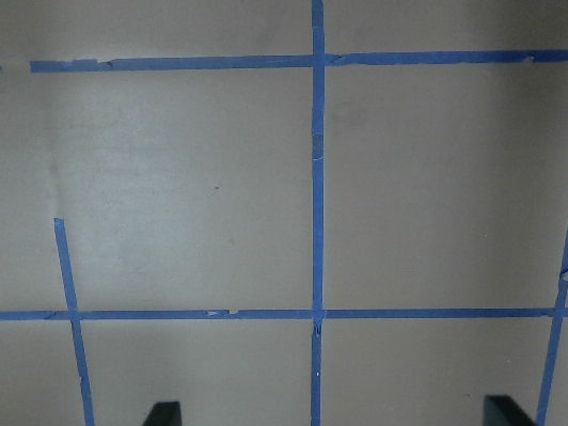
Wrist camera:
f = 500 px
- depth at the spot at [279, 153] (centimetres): 45.0
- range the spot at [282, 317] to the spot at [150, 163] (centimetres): 19.6
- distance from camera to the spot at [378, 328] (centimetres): 49.5
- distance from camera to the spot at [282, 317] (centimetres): 49.6
